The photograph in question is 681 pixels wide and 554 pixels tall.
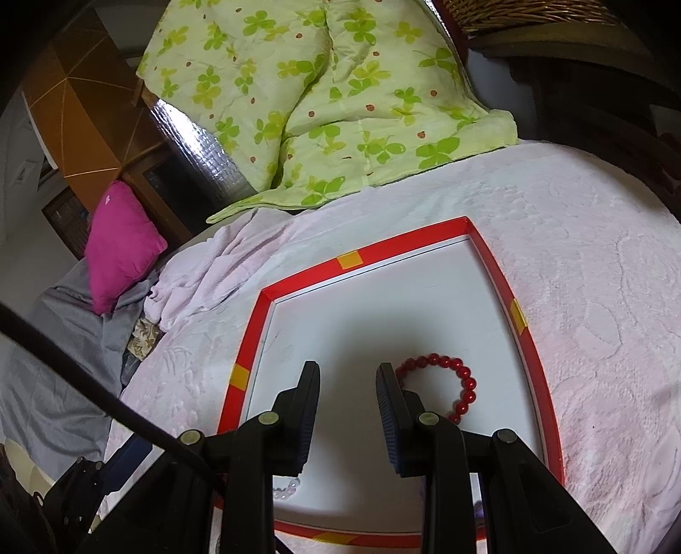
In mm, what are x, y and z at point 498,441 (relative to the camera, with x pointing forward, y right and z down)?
(64, 49, 45)

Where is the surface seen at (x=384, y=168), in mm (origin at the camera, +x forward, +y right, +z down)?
(476, 79, -267)

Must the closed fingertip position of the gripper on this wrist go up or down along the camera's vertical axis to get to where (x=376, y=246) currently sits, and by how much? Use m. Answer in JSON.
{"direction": "up", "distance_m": 0.094}

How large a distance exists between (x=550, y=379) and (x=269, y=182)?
2.689 feet

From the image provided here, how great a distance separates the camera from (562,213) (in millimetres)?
215

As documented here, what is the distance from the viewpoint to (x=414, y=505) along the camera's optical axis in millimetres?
127

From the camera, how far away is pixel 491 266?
20.1 cm

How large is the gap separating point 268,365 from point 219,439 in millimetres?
208

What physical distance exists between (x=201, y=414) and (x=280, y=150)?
0.699 meters

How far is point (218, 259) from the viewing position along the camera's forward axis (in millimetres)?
468

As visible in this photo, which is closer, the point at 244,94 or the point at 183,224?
the point at 244,94

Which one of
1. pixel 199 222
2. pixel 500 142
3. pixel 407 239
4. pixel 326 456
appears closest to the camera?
pixel 326 456

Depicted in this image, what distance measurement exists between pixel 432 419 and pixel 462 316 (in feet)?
0.479

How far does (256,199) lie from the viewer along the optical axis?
0.578 m

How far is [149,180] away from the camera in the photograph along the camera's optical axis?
2.161ft

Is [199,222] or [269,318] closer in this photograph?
[269,318]

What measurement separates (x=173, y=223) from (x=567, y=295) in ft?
3.359

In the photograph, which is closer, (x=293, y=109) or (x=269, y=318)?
(x=269, y=318)

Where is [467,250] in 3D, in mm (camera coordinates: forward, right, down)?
(241, 124, -50)

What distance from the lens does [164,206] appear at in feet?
2.355

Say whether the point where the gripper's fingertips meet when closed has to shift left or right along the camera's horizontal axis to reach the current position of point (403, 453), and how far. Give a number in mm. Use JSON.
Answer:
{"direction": "right", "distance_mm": 17}

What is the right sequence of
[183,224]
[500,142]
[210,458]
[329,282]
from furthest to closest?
[183,224]
[500,142]
[329,282]
[210,458]

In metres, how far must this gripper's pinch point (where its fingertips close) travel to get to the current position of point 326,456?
0.098

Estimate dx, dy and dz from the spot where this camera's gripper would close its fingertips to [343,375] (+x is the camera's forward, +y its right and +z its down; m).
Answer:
(0.091, -0.002, 0.028)

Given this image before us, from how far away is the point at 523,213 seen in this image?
0.809ft

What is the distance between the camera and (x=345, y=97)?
1.711ft

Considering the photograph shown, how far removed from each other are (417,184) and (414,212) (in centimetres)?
9.8
